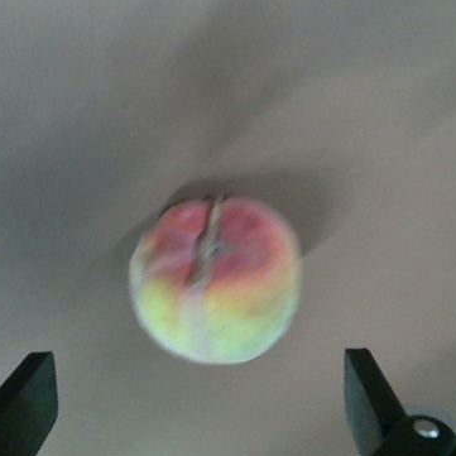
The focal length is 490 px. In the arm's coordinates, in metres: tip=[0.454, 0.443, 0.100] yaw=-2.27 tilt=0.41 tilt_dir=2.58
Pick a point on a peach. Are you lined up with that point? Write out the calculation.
Peach: pixel (215, 279)
Going straight down, the gripper lands at: (198, 238)
Error right in the picture ~ 0.007 m
Error up in the picture ~ -0.011 m
Picture right, in the arm's axes = (cos(yaw), sin(yaw)) = (cos(-2.27), sin(-2.27)) = (-0.644, -0.765)
Picture up, in the arm's axes = (-sin(yaw), cos(yaw)) = (0.765, -0.644)
Move = error right * picture right + error up * picture up = 0.007 * (-0.644, -0.765) + (-0.011) * (0.765, -0.644) = (-0.013, 0.002) m
New position = tip + move = (0.454, 0.443) + (-0.013, 0.002) = (0.441, 0.445) m
Length of the move = sqrt((-0.013)**2 + 0.002**2) = 0.013 m
Lined up (within 0.02 m)? 0.013 < 0.02, so yes
